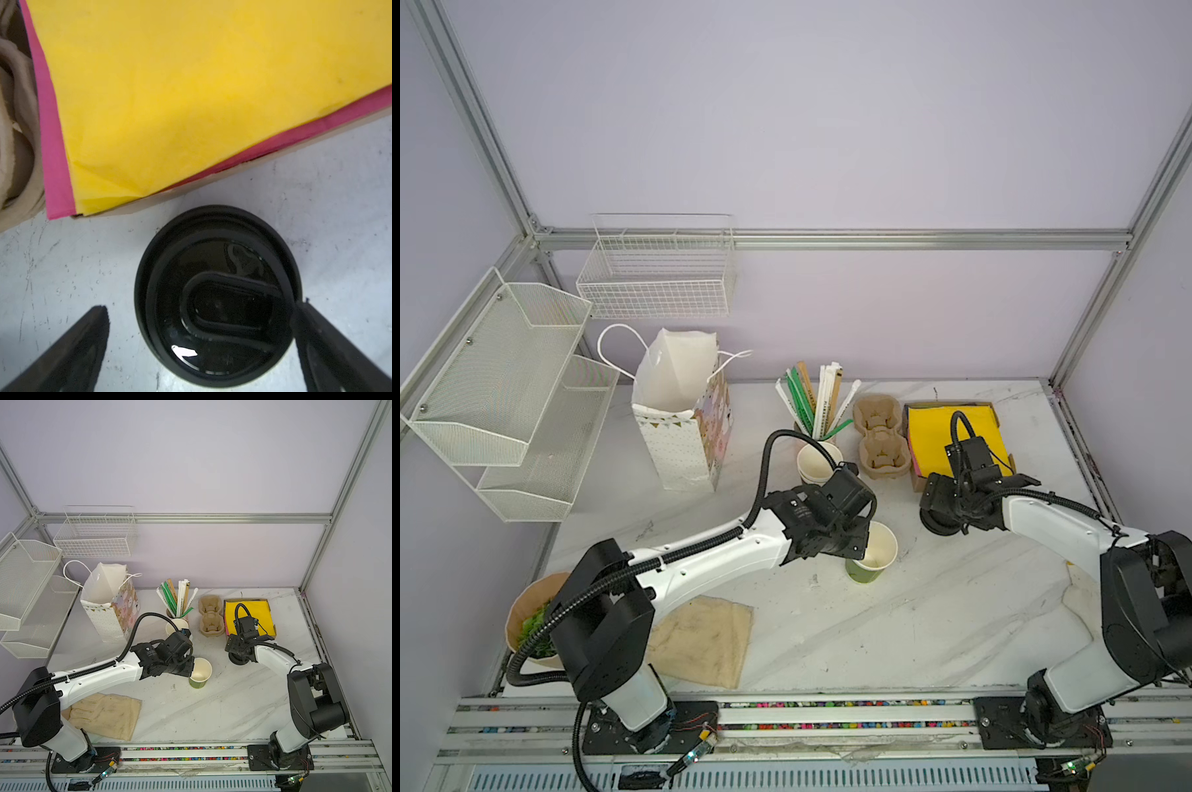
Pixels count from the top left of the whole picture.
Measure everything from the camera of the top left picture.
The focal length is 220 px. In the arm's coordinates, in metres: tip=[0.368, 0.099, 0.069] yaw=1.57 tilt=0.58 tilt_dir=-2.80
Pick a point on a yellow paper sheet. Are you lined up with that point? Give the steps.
Yellow paper sheet: pixel (193, 84)
Spot straight below the gripper: (217, 279)
Offset right in the picture ≈ -0.004 m
Offset up in the picture ≈ 0.097 m
Picture right, in the arm's axes = (cos(yaw), sin(yaw)) = (cos(1.57), sin(1.57)) = (0.001, 1.000)
Picture up, in the arm's axes = (-sin(yaw), cos(yaw)) = (-1.000, 0.001)
Move = offset right · picture right + offset up · picture up = -0.004 · (0.001, 1.000) + 0.097 · (-1.000, 0.001) = (-0.097, -0.004) m
New position = tip + move = (0.368, 0.099) + (-0.097, -0.004) = (0.271, 0.095) m
Length of the move = √((-0.097)² + (-0.004)²) = 0.097 m
Lined up (within 0.02 m)? 0.097 ≥ 0.02, so no
